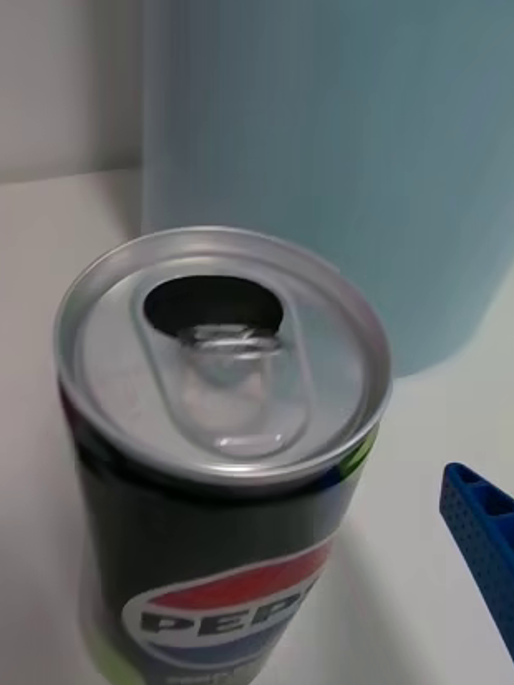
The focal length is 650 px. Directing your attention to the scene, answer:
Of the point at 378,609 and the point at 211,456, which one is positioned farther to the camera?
the point at 378,609

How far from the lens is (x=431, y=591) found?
0.186 m

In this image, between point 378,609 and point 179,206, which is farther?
point 179,206

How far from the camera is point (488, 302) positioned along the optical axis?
0.244 meters

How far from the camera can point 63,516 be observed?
0.185 meters

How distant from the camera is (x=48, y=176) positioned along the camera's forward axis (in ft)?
0.998

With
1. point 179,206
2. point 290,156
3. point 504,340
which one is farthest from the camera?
point 504,340

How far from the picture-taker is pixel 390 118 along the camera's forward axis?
16.3cm

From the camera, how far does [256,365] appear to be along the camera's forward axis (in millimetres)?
99

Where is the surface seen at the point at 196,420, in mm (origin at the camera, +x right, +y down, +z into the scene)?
(-8, 11, 90)

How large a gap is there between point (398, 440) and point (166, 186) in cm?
11.6

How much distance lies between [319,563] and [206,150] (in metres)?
0.123

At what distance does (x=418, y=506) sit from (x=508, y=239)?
0.289 ft

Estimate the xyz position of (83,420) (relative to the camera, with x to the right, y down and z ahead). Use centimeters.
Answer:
(-2.4, 1.1, 8.8)

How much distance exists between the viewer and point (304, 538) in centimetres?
10.1

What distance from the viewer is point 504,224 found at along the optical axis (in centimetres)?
20.1

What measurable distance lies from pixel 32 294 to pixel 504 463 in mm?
180

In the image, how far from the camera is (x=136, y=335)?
0.330 feet

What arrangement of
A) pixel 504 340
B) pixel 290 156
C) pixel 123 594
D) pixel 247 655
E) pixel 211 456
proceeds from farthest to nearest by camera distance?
1. pixel 504 340
2. pixel 290 156
3. pixel 247 655
4. pixel 123 594
5. pixel 211 456

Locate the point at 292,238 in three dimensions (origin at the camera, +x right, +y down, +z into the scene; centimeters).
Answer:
(1.0, -3.1, 19.4)

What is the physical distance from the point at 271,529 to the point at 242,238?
54 mm

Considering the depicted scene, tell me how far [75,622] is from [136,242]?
0.345ft
